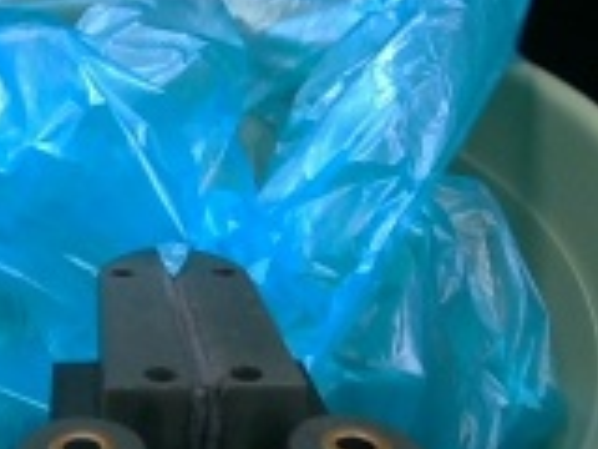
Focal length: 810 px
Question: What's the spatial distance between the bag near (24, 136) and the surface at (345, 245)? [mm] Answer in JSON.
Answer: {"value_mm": 66}

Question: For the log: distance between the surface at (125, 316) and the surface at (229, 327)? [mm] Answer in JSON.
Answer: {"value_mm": 12}

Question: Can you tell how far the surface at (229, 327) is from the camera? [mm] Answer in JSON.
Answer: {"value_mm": 92}

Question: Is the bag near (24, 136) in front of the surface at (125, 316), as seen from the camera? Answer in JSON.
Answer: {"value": false}

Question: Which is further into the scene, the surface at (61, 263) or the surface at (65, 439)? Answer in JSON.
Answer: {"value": "surface at (61, 263)"}

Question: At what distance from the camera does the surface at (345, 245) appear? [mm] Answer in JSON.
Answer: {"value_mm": 161}

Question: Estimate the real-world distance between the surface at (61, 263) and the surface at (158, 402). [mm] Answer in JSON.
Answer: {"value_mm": 82}

